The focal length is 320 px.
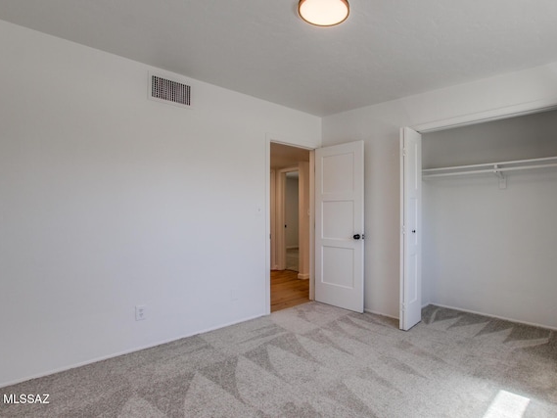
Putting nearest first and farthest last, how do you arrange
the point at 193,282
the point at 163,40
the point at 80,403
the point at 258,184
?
the point at 80,403
the point at 163,40
the point at 193,282
the point at 258,184

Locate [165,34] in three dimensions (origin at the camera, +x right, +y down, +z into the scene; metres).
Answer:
(-0.83, -1.28, 2.33)

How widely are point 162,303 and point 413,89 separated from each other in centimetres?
332

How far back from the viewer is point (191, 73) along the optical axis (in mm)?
3010

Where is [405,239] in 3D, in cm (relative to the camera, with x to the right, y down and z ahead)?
(133, 32, 334)

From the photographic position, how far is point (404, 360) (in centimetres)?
262

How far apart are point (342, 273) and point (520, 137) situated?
2.51 metres

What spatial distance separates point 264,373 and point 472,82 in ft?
10.7

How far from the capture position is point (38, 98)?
231 centimetres

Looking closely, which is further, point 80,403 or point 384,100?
point 384,100

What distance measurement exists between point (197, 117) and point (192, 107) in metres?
0.11

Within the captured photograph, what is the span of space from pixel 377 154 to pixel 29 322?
3691 mm

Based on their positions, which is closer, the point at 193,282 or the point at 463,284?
the point at 193,282

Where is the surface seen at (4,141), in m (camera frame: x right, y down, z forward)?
(-1.89, -0.47, 2.18)

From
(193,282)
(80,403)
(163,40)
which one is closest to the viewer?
(80,403)

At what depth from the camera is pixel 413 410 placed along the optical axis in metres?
1.97

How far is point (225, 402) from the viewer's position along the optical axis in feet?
6.70

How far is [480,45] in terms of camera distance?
96.3 inches

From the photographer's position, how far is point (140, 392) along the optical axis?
84.6 inches

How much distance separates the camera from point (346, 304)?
3.99 metres

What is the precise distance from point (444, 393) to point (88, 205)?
9.69ft

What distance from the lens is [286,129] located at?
400cm

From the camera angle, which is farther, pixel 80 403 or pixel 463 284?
pixel 463 284
